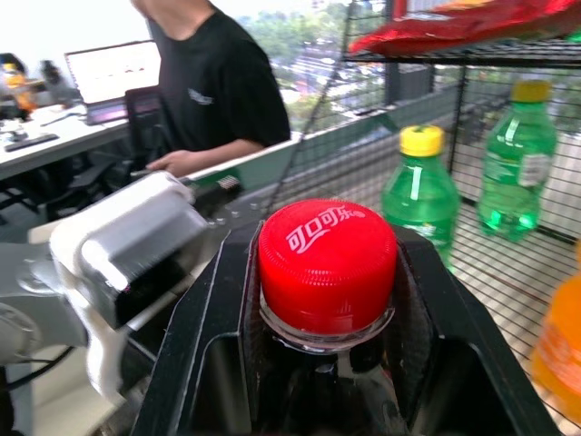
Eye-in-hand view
In terms of distance to the camera, between the surface at (435, 200) and the surface at (197, 127) the larger belongs to the surface at (197, 127).
In terms of distance to the camera, between the surface at (57, 249) and the surface at (295, 343) the larger belongs to the surface at (57, 249).
In terms of distance to the camera, between the surface at (141, 326) and the surface at (440, 42) the larger belongs to the surface at (440, 42).
The distance from the camera to the surface at (264, 225) is 8.2 centimeters.
